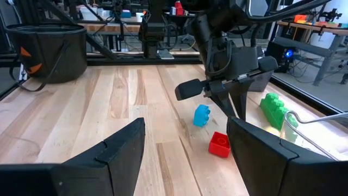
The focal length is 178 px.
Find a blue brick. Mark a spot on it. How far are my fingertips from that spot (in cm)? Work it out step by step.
Where the fingertips would meet: pixel (190, 126), depth ≈ 10.9 cm
Blue brick: pixel (202, 115), depth ≈ 33.8 cm
Forward = object depth - fingertip depth = 33.8 - 10.9 = 22.9 cm
Right of the fingertips ≈ 4.6 cm
Down from the fingertips ≈ 1.9 cm
Distance = √(forward² + right² + down²) = √(22.9² + 4.6² + 1.9²) = 23.4 cm
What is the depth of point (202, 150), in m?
0.30
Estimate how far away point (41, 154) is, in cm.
26.7
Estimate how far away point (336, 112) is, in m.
0.40
